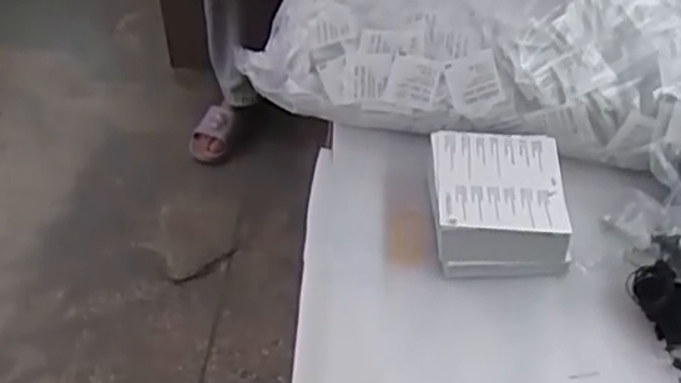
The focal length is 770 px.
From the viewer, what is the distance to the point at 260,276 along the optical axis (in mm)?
1548

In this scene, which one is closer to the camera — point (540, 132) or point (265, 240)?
point (540, 132)

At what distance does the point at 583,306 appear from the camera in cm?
52.6

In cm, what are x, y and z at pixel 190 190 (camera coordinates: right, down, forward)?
(-36.8, -0.4, 191.6)

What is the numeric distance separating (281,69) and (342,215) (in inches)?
6.07

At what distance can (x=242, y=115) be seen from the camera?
1.745 metres

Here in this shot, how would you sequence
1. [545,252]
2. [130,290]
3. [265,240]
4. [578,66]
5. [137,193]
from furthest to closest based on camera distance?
[137,193]
[265,240]
[130,290]
[578,66]
[545,252]

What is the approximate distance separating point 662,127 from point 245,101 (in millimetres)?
1304

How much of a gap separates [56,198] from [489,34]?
1.447 meters

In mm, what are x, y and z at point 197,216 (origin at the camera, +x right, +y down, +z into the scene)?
(-349, 60, 1914)

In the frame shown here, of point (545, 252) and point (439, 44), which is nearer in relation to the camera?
point (545, 252)

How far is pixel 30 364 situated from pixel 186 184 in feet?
2.022

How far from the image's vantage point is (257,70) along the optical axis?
640 millimetres

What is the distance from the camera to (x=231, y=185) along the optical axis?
1828 mm

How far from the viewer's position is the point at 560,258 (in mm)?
533

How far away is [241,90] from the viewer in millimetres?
1763

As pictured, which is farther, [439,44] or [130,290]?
[130,290]

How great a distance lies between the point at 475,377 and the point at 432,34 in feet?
0.918

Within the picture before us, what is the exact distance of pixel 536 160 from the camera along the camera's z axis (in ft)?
1.860

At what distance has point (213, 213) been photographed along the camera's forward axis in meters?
1.881

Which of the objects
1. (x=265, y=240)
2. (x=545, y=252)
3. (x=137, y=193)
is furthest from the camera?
(x=137, y=193)

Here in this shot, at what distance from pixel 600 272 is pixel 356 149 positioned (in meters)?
0.220

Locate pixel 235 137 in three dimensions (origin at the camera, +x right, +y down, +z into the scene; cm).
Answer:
(-24.0, -12.4, 177.6)
